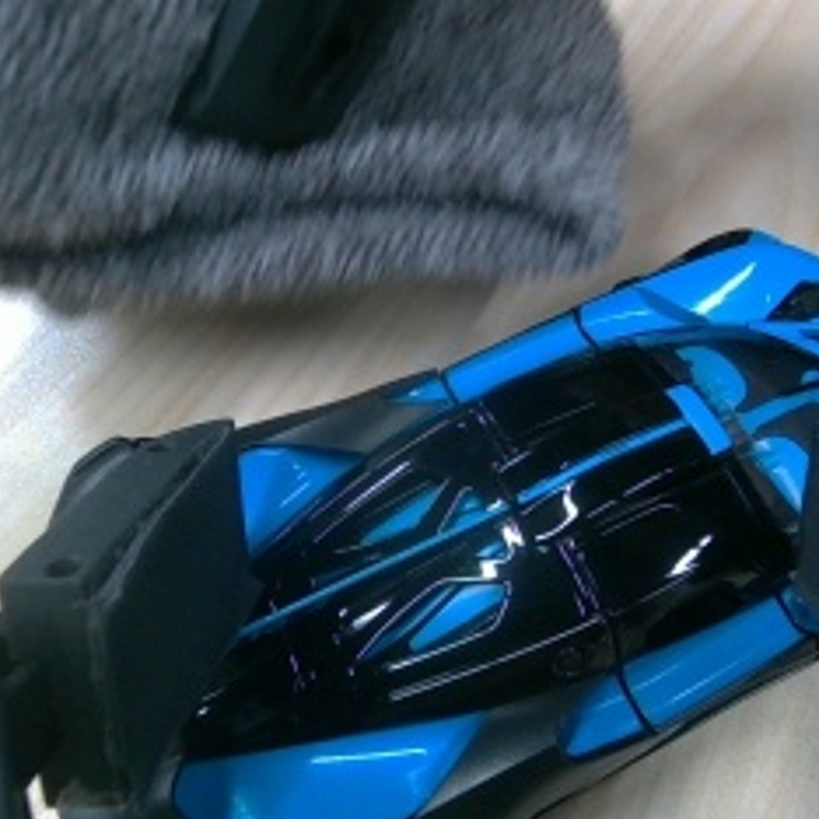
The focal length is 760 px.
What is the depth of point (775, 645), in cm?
10.4
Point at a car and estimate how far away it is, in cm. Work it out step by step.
Position in the image: (523, 516)
Opposite edges: (489, 352), (649, 751)
Apparent size = √((649 − 489)² + (751 − 352)²) = 430 px
Physical size ≈ 6.2 cm
Depth = focal length × physical size ÷ apparent size = 760 × 6.2 ÷ 430 = 11.0 cm
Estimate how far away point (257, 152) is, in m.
0.121
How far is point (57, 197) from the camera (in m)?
0.109
